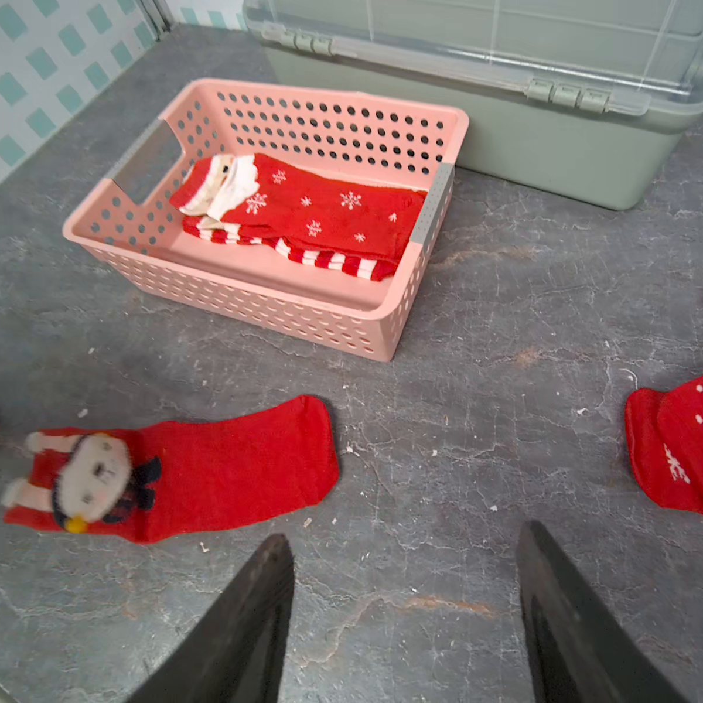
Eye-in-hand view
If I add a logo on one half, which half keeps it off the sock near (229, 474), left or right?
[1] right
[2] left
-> 1
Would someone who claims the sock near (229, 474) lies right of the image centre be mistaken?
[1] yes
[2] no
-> 1
